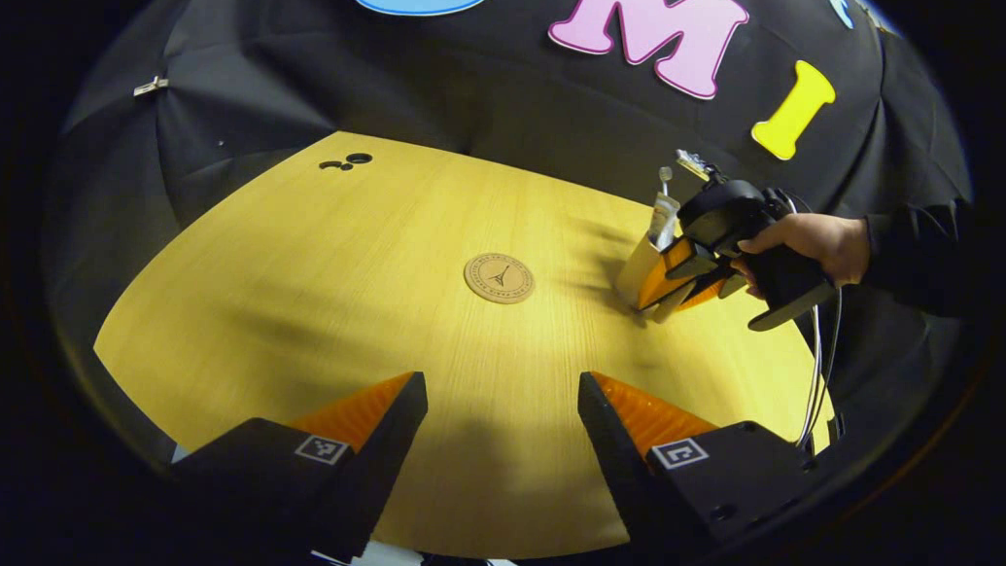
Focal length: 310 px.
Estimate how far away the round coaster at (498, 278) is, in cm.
38.9
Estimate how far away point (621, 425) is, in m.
0.094
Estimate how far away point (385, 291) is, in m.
0.315
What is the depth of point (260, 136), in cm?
49.7
